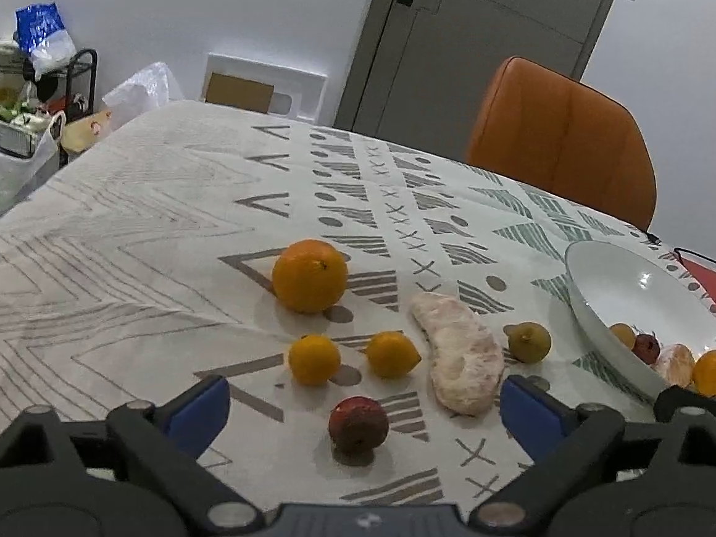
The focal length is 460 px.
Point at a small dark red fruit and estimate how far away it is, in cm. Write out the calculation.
Position in the image: (358, 424)
Opposite edges: (330, 439), (386, 411)
Size in the image = sqrt((386 - 330)^2 + (439 - 411)^2) = 63 px
True size: about 2.7 cm
Depth = focal length * true size / size in the image = 460 * 2.7 / 63 = 19.7 cm
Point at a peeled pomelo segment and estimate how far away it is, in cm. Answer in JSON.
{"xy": [458, 360], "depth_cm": 25.1}
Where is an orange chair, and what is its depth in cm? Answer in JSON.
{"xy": [563, 137], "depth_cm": 84.9}
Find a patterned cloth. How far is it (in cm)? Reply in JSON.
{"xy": [125, 242], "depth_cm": 25.8}
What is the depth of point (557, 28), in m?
1.54
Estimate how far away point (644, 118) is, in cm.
128.3
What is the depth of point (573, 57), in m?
1.61
